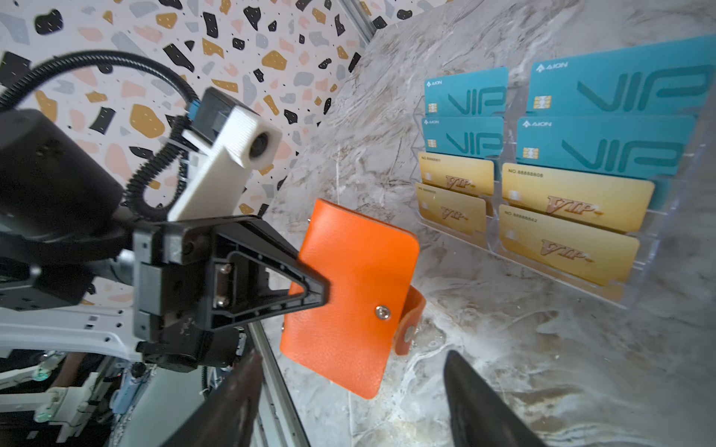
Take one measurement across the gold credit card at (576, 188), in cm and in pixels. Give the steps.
True span ≈ 3.4 cm
Edge pixels: (572, 219), (579, 171)
Span in pixels = sqrt((579 - 572)^2 + (219 - 171)^2) = 49 px
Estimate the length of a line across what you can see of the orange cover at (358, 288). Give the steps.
True span ≈ 10.2 cm
Edge pixels: (326, 377), (382, 222)
Span in pixels = sqrt((382 - 326)^2 + (377 - 222)^2) = 165 px
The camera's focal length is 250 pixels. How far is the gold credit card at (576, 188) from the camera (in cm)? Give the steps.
Distance from the camera = focal length * true span / span in pixels = 250 * 3.4 / 49 = 17.3 cm
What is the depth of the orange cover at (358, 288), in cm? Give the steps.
Distance from the camera = focal length * true span / span in pixels = 250 * 10.2 / 165 = 15.5 cm
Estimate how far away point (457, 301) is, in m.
0.254
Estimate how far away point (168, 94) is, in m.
0.557
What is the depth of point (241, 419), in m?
0.078
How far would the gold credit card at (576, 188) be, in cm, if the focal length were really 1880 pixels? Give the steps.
Distance from the camera = focal length * true span / span in pixels = 1880 * 3.4 / 49 = 130.4 cm
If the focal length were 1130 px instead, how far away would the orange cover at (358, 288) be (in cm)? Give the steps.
Distance from the camera = focal length * true span / span in pixels = 1130 * 10.2 / 165 = 69.9 cm
